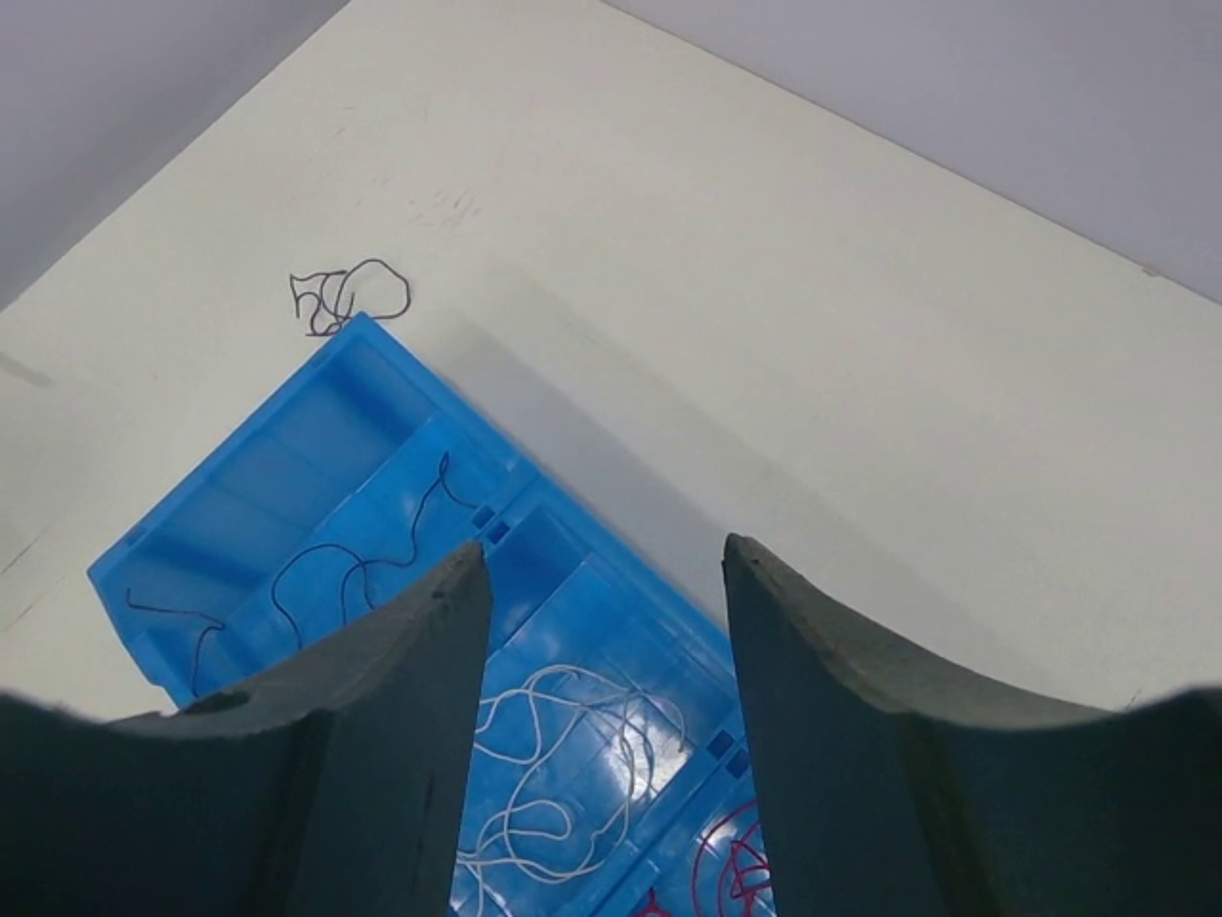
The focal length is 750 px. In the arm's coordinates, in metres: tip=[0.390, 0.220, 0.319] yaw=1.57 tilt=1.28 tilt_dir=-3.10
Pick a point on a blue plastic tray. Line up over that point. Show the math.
Blue plastic tray: pixel (367, 469)
Where the gripper would land: (689, 698)
Offset right in the image ≈ -0.209 m
Offset up in the image ≈ 0.150 m
Image right, in the arm's axes = (cos(yaw), sin(yaw)) = (cos(1.57), sin(1.57)) = (0.001, 1.000)
Image up, in the arm's axes = (-sin(yaw), cos(yaw)) = (-1.000, 0.001)
Move = offset right × image right + offset up × image up = -0.209 × (0.001, 1.000) + 0.150 × (-1.000, 0.001) = (-0.150, -0.209) m
New position = tip + move = (0.390, 0.220) + (-0.150, -0.209) = (0.240, 0.011) m
Length of the move = √((-0.150)² + (-0.209)²) = 0.257 m
Lined up to begin with (within 0.02 m)? 0.257 ≥ 0.02, so no
